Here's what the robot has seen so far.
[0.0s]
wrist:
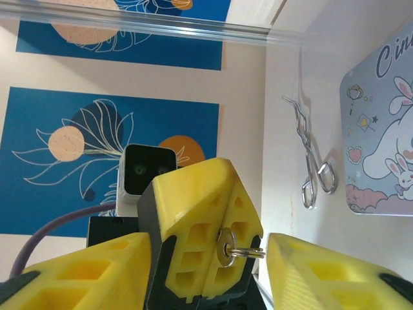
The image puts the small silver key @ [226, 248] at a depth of 0.107 m.
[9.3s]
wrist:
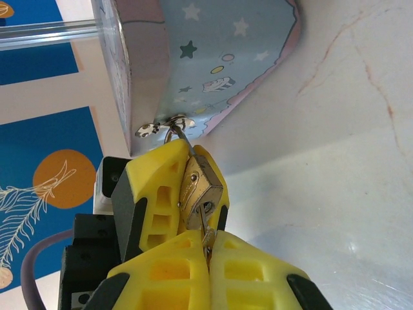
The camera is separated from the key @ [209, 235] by 0.087 m.
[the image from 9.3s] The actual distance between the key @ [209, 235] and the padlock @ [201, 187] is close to 0.036 m.
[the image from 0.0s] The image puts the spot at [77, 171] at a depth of 0.714 m.
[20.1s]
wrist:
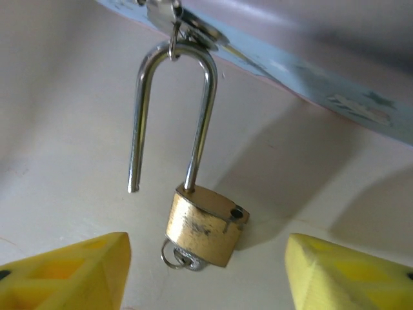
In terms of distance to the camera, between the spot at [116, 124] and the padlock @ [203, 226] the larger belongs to the spot at [116, 124].
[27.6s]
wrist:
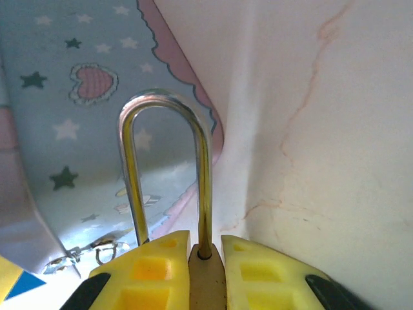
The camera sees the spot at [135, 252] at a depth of 0.075 m.
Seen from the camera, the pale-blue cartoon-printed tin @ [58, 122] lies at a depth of 0.081 m.
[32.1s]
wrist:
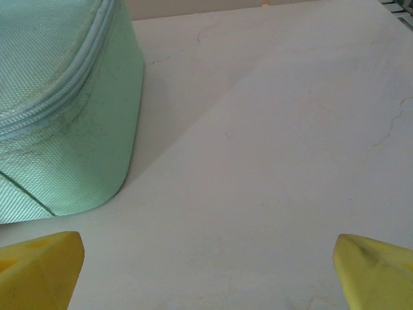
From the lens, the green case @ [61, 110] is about 0.121 m away.
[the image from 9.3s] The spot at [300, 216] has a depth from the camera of 0.150 m.
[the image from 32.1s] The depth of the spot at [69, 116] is 0.125 m.
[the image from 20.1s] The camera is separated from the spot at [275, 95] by 0.101 m.
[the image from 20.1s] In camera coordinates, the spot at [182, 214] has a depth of 0.099 m.
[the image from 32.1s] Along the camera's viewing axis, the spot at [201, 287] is 0.142 m out.
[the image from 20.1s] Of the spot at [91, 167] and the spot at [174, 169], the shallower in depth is the spot at [174, 169].
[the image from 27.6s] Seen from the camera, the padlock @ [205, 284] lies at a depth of 0.070 m.
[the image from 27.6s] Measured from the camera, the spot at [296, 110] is 0.060 m away.
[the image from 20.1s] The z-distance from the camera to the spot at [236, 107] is 0.107 m.
